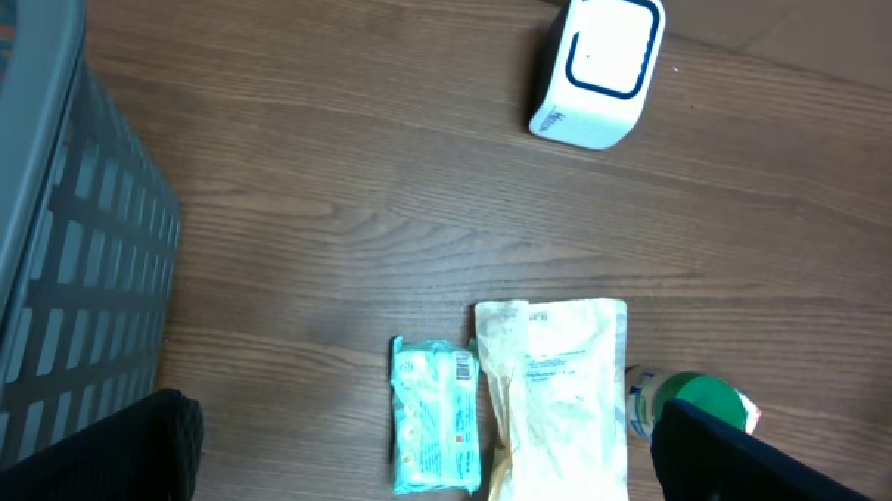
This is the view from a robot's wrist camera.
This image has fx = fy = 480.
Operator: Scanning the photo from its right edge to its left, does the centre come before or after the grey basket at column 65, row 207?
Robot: before
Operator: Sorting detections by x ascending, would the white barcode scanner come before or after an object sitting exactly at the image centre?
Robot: after
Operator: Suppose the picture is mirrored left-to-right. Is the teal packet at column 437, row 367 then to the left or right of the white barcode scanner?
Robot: right
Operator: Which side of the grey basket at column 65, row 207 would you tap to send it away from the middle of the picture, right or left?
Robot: right
